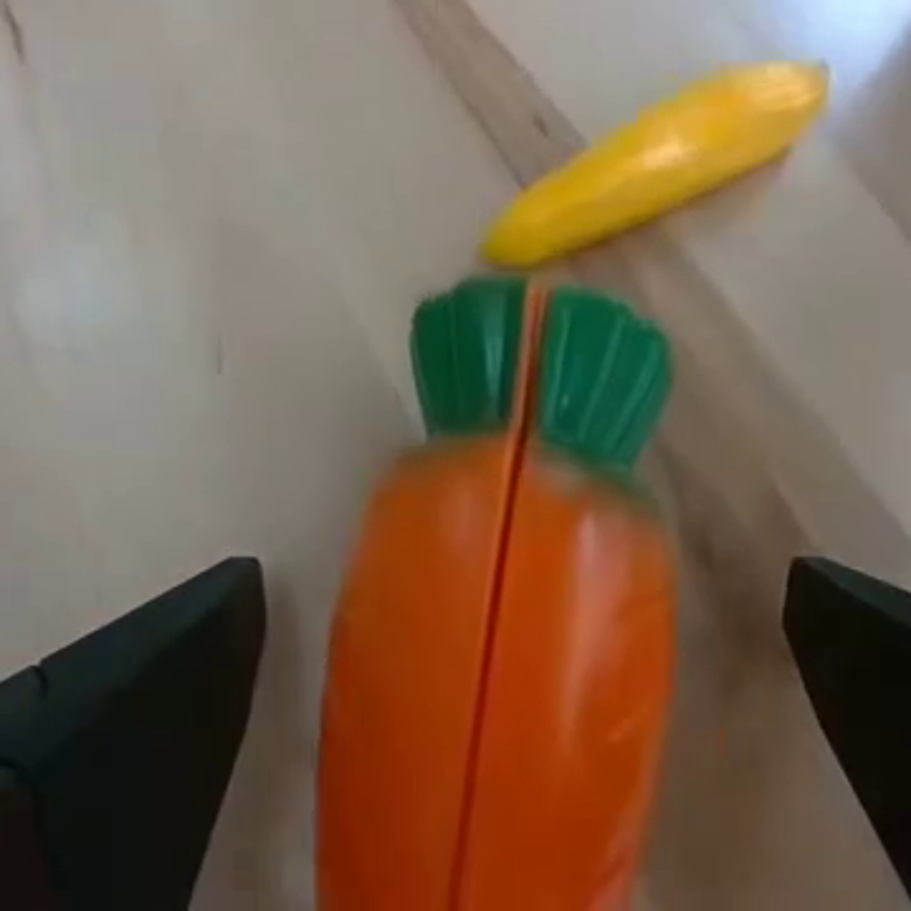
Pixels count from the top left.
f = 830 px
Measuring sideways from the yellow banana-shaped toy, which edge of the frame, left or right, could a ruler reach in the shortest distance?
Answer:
Right
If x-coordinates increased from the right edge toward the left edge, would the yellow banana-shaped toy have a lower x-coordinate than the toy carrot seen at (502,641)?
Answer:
Yes
